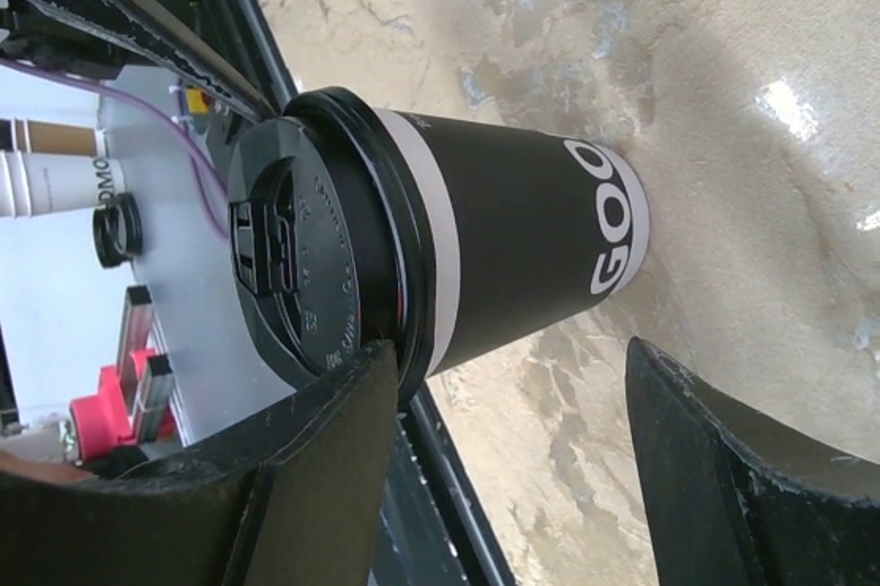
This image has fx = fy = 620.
**Question:** Still short of the cup @ <444, 237> after the jaws advance 0.04 meters straight ahead?
**Answer:** no

**Question:** Compute the distance along the gripper's forward axis from the finger tips to the lid @ <293, 261>.
**Answer:** ~0.030 meters

**Question:** What's the lateral misalignment of the lid @ <293, 261> relative to the jaws?
**Answer:** left 0.060 meters

**Question:** Within 0.011 meters, is the end effector aimed at the cup @ <444, 237>?
**Answer:** no

